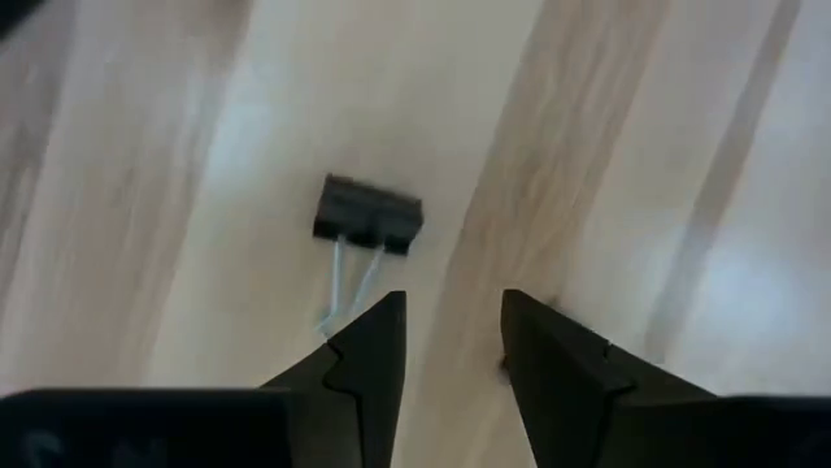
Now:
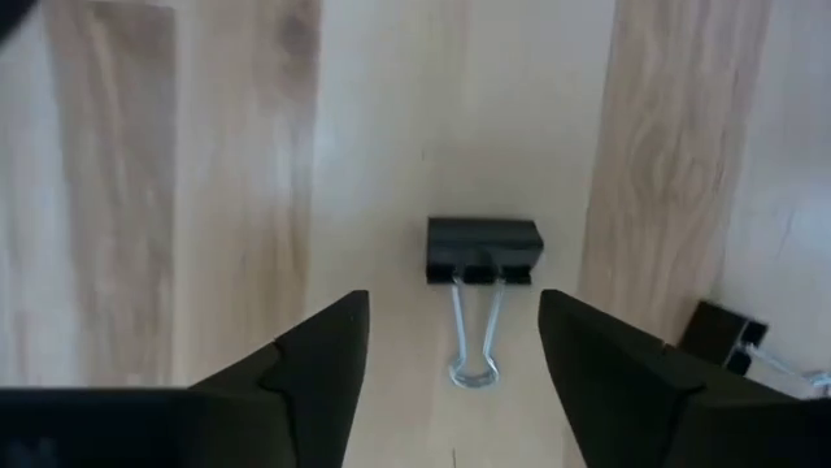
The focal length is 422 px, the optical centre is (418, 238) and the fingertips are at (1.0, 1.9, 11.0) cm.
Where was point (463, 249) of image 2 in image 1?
[357, 213]
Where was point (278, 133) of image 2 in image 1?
[196, 60]
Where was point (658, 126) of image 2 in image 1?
[540, 151]
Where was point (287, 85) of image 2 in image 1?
[217, 18]
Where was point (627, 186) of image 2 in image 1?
[506, 192]
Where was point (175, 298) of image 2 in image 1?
[36, 194]
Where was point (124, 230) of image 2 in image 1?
out of view
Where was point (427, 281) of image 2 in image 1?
[313, 233]
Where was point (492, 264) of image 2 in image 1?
[377, 231]
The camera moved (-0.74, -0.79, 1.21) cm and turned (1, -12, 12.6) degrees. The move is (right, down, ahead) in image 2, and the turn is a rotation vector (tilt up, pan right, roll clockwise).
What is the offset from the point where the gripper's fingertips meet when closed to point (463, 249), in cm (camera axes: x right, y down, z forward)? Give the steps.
Match in image 1: (357, 213)
Lens distortion: small
Corrected for the turn = (357, 213) rotated by (-1, 12, -12.6) degrees = (442, 225)
Parallax in y = 225 - 249 = -24 px
Pixels from centre = 225 - 238 = -13 px
Depth = (focal length · move down - pixels from centre · move ahead) / parallax = (422 · (-0.79) - (-13) · 1.21) / (-24) = (-333.38 - (-15.73)) / (-24) = -317.65 / (-24) = 13.2 cm
Right of the camera = (x - centre x) · depth / focal length = (463 - 418) · 13.2 / 422 = 1.4 cm
Down from the camera = (y - centre y) · depth / focal length = (249 - 238) · 13.2 / 422 = 0.3 cm
From the fingertips = (right, down, depth) - fingertips = (1.4, 0.3, 13.2) - (1.0, 1.9, 11.0) = (0.4, -1.6, 2.2) cm
Would the fingertips close on that exact spot? no
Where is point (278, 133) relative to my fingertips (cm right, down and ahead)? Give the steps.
Match in image 1: (196, 60)
Lens distortion: small, but there's too little parallax to triangulate reliably
Depth by eye ≈ 13.1 cm
Right of the camera = (x - centre x) · depth / focal length = (278 - 418) · 13.1 / 422 = -4.3 cm
Down from the camera = (y - centre y) · depth / focal length = (133 - 238) · 13.1 / 422 = -3.3 cm
From the fingertips = (right, down, depth) - fingertips = (-4.3, -3.3, 13.1) - (1.0, 1.9, 11.0) = (-5.3, -5.2, 2.1) cm
Would the fingertips close on that exact spot? no
